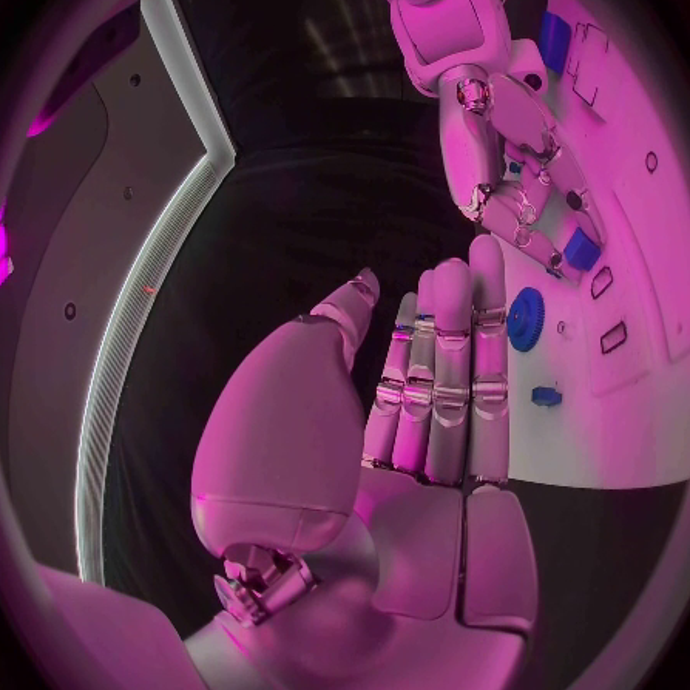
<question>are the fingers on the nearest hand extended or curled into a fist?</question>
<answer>They're extended, not curled into a fist.</answer>
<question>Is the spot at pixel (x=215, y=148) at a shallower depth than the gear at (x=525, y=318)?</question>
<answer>No.</answer>
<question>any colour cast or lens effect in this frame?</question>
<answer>strong magenta tint, fisheye distortion, dark corners</answer>
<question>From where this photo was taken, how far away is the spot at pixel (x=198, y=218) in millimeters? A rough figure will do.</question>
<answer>1112 mm.</answer>
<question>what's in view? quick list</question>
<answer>two robot hands, blue parts, white surface, dark background</answer>
